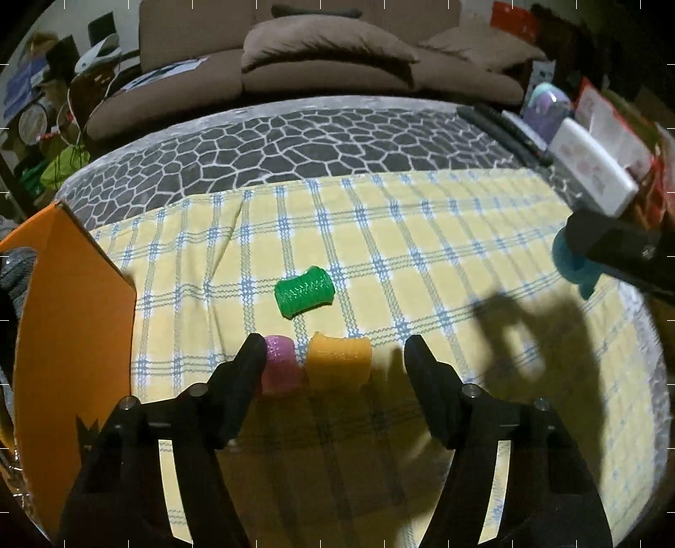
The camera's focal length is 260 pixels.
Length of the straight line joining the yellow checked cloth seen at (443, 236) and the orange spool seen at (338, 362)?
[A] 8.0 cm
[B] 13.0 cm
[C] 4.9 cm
B
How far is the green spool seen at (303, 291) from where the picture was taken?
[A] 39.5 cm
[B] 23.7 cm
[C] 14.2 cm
C
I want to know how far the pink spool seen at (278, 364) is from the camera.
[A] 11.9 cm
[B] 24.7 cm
A
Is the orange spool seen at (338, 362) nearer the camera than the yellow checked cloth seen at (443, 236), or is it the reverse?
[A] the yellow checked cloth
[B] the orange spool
B
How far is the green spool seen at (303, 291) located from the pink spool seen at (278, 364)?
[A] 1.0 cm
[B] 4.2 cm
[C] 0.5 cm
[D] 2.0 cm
B
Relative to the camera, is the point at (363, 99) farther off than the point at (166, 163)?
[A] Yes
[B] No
A
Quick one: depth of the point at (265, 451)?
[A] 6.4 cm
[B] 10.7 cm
B
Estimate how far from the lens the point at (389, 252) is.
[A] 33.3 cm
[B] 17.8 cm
B
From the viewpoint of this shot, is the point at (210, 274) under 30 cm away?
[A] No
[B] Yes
B
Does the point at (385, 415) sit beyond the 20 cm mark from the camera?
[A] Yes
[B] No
B
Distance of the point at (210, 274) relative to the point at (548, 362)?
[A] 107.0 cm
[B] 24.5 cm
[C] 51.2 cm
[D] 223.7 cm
B
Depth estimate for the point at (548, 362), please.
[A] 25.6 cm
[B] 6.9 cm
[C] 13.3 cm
C
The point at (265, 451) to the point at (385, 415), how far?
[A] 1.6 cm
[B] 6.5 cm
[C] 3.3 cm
B
